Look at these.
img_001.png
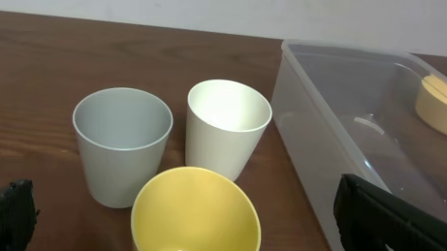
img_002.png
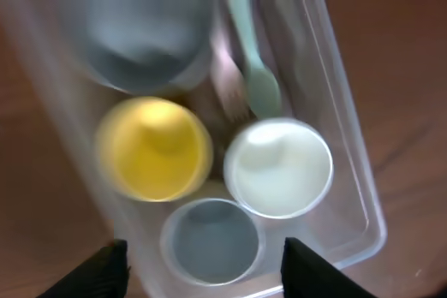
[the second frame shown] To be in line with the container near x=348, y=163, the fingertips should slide 6.6 inches to the right.
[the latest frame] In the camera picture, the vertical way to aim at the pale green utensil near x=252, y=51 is up.
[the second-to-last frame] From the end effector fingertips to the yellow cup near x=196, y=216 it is 5.7 inches.
